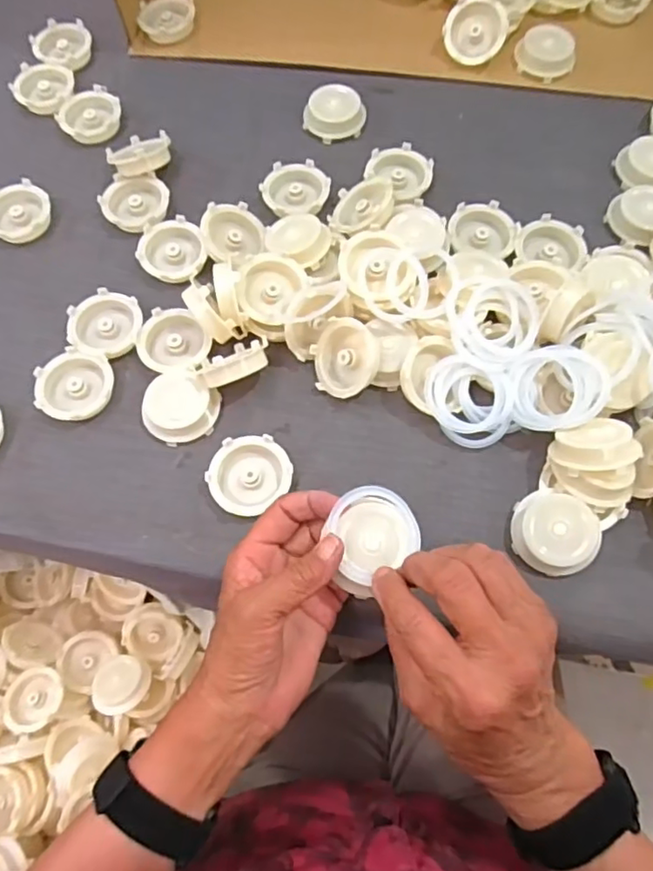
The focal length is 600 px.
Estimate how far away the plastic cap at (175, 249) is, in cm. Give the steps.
Endpoints: (134, 254), (207, 254)
Physical size ≈ 6.1 cm
Size in pixels = 207 - 134 = 73 px
Depth = focal length · physical size / size in pixels = 600 · 6.1 / 73 = 50.1 cm
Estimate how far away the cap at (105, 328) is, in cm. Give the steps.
Endpoints: (66, 323), (142, 323)
Physical size ≈ 6.2 cm
Size in pixels = 142 - 66 = 76 px
Depth = focal length · physical size / size in pixels = 600 · 6.2 / 76 = 48.9 cm
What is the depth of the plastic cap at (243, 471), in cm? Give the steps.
Endpoints: (204, 475), (293, 475)
Physical size ≈ 6.4 cm
Size in pixels = 293 - 204 = 89 px
Depth = focal length · physical size / size in pixels = 600 · 6.4 / 89 = 43.1 cm
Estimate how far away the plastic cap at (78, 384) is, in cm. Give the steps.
Endpoints: (34, 384), (114, 384)
Physical size ≈ 6.2 cm
Size in pixels = 114 - 34 = 80 px
Depth = focal length · physical size / size in pixels = 600 · 6.2 / 80 = 46.5 cm
